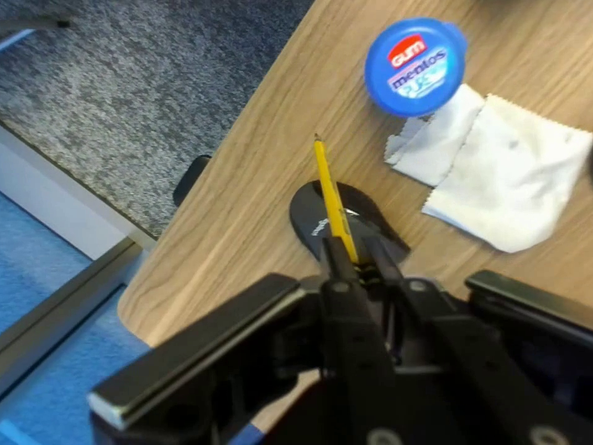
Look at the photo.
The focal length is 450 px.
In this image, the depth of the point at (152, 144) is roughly 1.24 m.
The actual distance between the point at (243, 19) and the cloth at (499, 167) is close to 0.87 m.
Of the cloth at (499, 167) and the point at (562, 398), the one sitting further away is the cloth at (499, 167).
